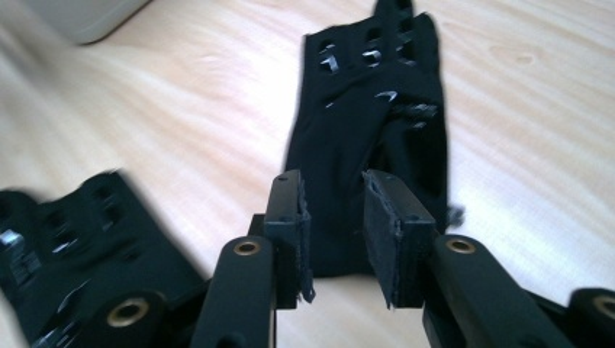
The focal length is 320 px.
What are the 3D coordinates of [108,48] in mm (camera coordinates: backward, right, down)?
(-276, -175, -110)

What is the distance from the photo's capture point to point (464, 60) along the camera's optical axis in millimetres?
227

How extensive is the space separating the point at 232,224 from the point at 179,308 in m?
0.141

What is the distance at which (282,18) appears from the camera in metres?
0.264

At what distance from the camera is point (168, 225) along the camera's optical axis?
0.205 metres

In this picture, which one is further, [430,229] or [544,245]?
[544,245]

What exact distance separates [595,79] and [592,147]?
0.172 ft

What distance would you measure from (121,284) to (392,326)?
15.4cm

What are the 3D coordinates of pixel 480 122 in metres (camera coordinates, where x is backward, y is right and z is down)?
(-0.207, 0.115, -0.034)

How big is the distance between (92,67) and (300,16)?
0.185 m

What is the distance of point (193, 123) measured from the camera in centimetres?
23.4

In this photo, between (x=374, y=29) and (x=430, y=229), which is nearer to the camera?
(x=430, y=229)

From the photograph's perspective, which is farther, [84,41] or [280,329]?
[84,41]

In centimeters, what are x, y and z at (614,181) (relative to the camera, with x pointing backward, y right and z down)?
(-18.4, 18.1, 0.5)

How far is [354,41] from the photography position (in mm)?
226

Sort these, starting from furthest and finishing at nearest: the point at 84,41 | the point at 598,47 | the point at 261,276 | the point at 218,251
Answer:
the point at 84,41 → the point at 598,47 → the point at 218,251 → the point at 261,276

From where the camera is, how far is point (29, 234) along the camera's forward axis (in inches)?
7.66

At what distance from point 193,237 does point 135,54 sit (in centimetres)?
17.5

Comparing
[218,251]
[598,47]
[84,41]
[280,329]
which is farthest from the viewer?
[84,41]

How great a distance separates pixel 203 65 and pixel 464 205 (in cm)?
21.8

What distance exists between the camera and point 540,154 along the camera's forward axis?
19.5 cm

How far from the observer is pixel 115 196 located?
20.4cm

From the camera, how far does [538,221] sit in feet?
0.592
